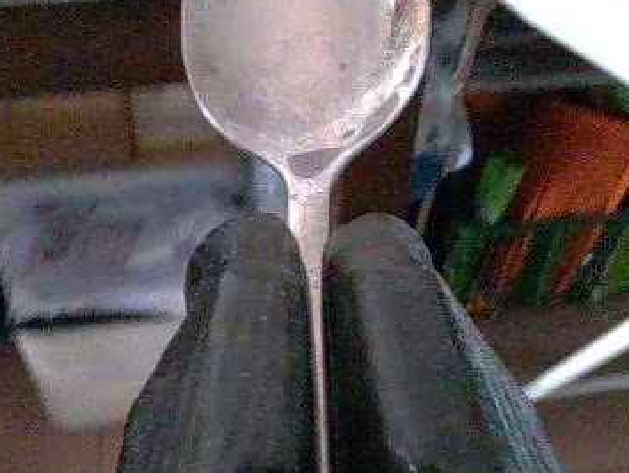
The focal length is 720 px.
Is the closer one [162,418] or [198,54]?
[162,418]

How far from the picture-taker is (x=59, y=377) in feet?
3.001

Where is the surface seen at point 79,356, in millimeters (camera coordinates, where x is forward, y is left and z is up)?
(894, 299, -152)

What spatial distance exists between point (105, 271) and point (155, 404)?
84.5cm

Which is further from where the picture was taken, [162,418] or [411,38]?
[411,38]

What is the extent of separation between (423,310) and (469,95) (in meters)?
0.975

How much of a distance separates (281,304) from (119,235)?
34.85 inches

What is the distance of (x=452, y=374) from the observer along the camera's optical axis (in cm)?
6.6

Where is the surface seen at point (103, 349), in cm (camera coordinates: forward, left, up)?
(89.6, 26.8, -14.2)

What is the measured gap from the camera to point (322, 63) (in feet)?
0.401

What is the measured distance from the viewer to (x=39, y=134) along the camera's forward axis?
0.960 meters

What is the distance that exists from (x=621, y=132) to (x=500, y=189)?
17.1 cm

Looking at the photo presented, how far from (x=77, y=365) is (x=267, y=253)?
2.914 feet

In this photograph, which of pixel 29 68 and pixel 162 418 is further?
pixel 29 68

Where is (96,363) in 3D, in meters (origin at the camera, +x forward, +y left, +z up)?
(0.910, 0.281, -0.163)

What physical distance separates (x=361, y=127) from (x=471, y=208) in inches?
36.96

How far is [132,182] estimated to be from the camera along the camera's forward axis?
3.283 feet

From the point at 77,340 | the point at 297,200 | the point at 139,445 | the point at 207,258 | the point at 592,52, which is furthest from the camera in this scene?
the point at 77,340

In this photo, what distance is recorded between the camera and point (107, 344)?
0.890 metres

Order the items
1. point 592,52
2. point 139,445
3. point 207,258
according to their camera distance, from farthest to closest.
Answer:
1. point 592,52
2. point 207,258
3. point 139,445

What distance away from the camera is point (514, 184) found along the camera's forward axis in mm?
997

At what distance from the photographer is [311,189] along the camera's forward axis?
11.4 cm

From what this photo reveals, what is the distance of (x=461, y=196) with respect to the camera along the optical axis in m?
1.026
